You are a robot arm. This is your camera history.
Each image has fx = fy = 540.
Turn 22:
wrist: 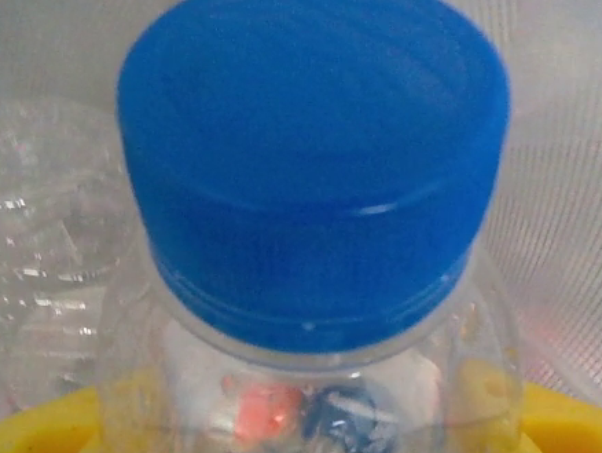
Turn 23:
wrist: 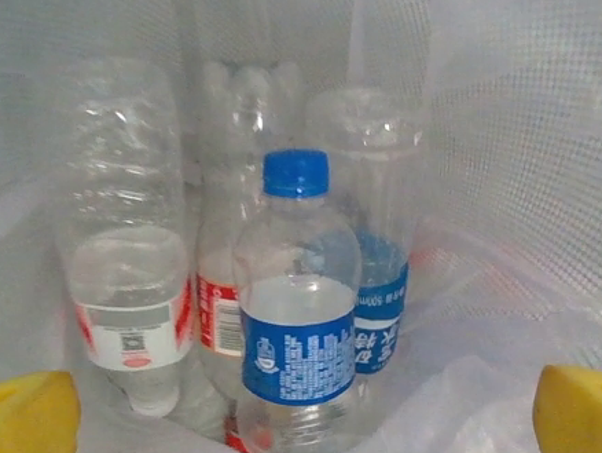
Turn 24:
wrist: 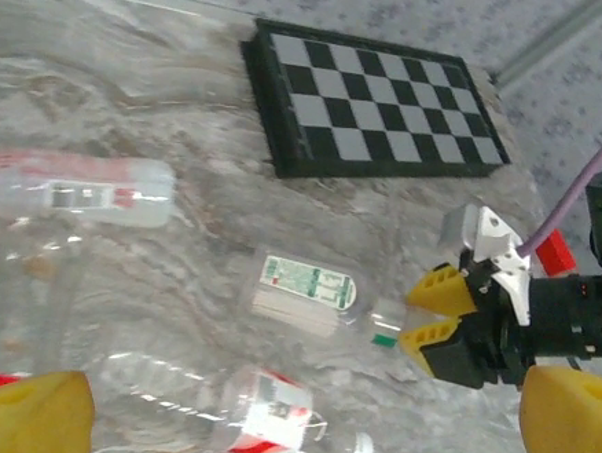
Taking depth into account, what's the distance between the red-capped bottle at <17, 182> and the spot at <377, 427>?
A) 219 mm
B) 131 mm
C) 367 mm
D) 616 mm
C

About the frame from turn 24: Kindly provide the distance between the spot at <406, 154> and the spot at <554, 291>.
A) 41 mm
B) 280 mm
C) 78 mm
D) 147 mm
B

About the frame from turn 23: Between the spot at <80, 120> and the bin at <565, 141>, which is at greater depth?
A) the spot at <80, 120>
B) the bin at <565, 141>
A

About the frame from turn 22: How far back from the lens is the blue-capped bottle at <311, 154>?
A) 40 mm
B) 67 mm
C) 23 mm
B

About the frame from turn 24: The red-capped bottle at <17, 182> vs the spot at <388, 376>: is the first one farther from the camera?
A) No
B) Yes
A

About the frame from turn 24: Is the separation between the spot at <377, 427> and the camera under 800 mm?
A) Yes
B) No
A

